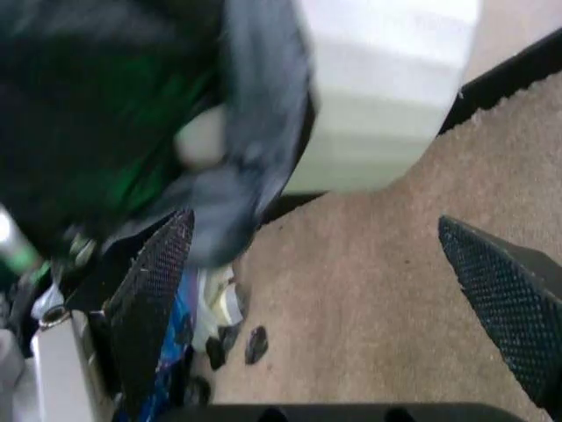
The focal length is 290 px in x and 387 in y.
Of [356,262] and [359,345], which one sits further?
[356,262]

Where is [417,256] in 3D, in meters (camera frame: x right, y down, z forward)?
(0.226, 0.053, 0.455)

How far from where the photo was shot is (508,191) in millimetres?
406

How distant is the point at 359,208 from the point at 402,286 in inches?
7.34

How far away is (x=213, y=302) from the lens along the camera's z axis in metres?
0.670

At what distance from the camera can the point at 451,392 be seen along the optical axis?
1.117 feet

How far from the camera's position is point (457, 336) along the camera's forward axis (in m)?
0.363

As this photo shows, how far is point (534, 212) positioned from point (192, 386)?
65.6cm

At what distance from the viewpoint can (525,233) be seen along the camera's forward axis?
0.370 m

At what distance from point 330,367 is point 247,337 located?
231mm

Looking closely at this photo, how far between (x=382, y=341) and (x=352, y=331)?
2.19 inches

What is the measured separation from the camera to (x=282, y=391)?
0.512 meters

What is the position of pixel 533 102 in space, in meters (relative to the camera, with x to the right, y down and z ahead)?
(0.397, -0.127, 0.433)

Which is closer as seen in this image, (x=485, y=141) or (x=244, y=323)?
(x=485, y=141)

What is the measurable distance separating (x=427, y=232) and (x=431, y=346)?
0.475 ft

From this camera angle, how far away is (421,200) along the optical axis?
50.2cm

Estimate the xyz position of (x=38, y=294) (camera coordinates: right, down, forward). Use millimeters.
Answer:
(-534, 137, 629)

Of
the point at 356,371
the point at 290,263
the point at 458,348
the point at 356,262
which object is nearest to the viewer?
the point at 458,348

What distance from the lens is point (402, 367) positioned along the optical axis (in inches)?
15.43

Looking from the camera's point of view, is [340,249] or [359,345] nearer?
[359,345]

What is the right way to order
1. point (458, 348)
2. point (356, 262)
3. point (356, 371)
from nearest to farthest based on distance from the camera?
point (458, 348) < point (356, 371) < point (356, 262)

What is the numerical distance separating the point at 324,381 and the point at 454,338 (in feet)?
0.665

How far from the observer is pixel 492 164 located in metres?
0.439
